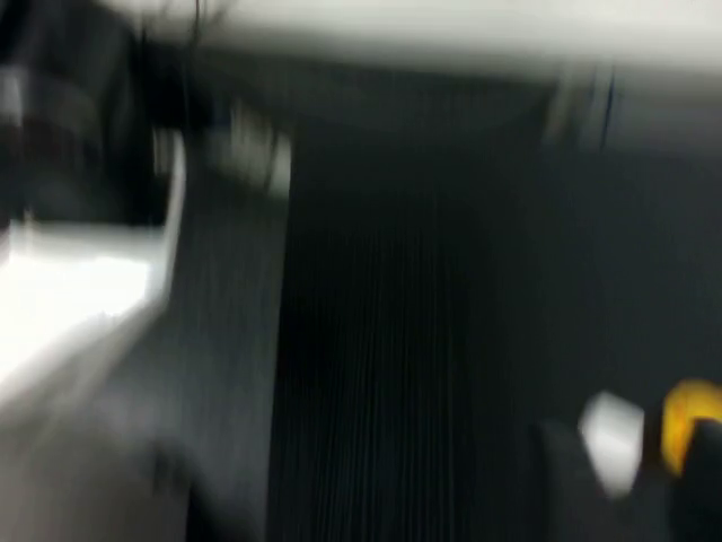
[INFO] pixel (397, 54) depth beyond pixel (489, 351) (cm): 10.1
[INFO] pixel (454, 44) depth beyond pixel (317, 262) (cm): 8.6
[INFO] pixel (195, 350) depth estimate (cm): 46.8
